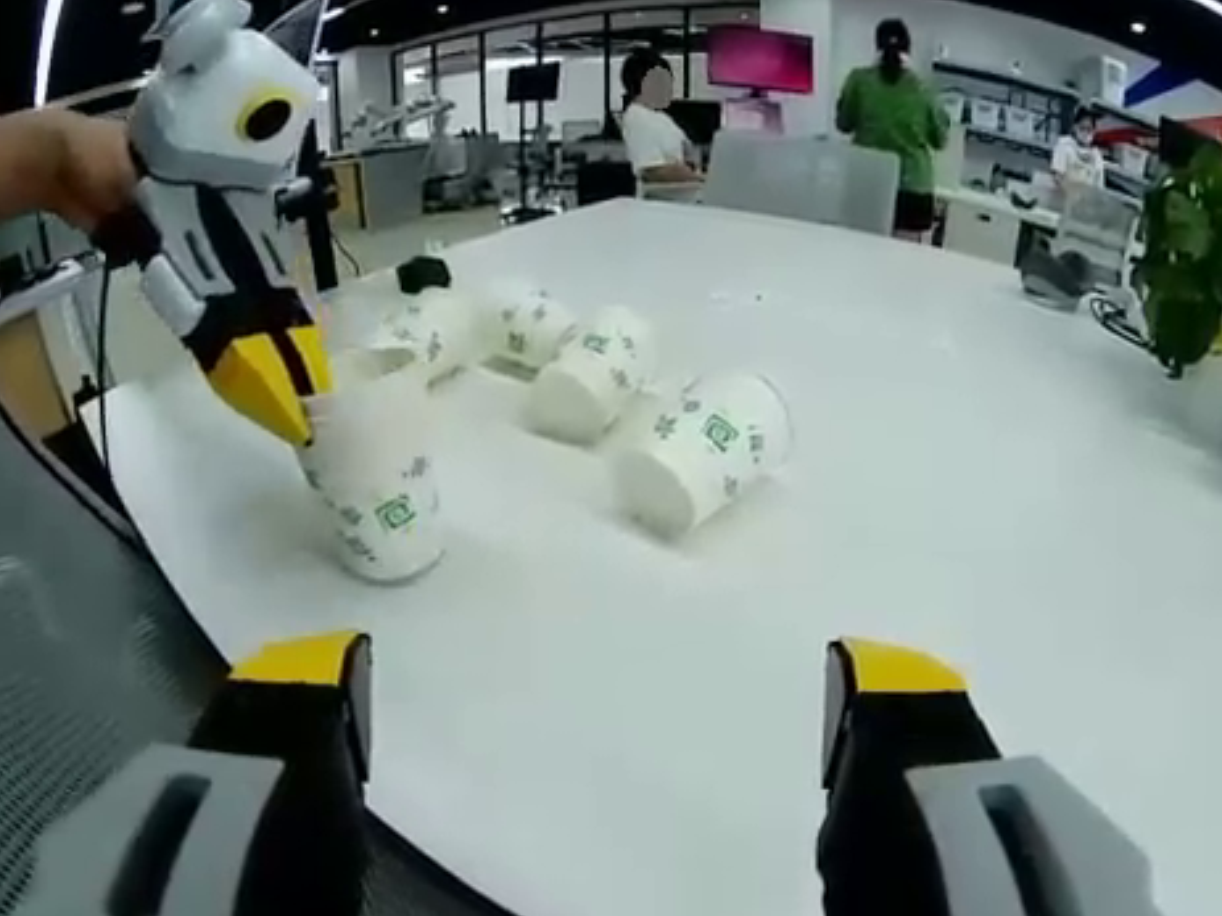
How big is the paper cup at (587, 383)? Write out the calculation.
True span ≈ 9.9 cm
Endpoints: (544, 433), (642, 323)
Span in the image = sqrt((642 - 544)^2 + (433 - 323)^2) = 147 px
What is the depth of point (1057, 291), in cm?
64.1
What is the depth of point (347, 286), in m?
0.698
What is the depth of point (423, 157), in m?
4.751
